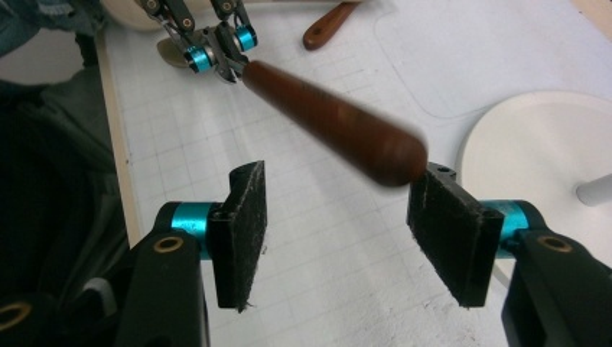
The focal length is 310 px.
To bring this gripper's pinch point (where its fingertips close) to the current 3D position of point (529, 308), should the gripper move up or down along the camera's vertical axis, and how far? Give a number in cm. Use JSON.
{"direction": "down", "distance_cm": 2.1}

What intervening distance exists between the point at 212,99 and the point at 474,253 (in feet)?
0.933

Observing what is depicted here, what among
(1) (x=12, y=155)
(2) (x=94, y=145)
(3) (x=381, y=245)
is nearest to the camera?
(3) (x=381, y=245)

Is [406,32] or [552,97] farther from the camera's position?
[406,32]

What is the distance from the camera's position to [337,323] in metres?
0.233

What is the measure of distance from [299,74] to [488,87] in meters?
0.189

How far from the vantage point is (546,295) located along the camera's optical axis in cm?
5.5

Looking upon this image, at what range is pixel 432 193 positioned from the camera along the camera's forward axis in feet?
0.300

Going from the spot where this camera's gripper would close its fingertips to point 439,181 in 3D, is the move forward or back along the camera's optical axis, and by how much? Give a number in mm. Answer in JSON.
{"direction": "back", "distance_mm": 25}

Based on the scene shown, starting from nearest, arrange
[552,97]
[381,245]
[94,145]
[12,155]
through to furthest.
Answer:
[381,245], [552,97], [12,155], [94,145]

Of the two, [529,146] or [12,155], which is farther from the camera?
[12,155]

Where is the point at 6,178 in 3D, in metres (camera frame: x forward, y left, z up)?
(0.298, 0.287, -0.006)

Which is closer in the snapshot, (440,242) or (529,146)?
(440,242)

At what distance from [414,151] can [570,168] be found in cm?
25.9

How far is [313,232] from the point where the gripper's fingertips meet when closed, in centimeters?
15.2

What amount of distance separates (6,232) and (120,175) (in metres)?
0.113

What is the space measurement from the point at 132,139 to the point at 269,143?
129 mm

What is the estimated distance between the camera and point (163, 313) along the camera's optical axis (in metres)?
0.050

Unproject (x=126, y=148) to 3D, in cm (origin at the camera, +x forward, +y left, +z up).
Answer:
(28.8, 16.6, 2.3)

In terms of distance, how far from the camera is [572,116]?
0.928 ft

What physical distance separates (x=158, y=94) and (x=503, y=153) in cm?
32.6

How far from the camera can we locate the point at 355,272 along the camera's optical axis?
0.247 m

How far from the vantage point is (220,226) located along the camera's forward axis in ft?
0.236

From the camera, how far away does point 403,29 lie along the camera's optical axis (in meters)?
0.339

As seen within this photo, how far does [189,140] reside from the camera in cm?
29.0

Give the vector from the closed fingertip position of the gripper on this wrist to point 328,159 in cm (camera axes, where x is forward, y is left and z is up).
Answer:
(17.0, -1.1, 1.8)

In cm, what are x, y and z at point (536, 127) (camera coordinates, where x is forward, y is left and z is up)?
(27.9, -20.6, 4.0)
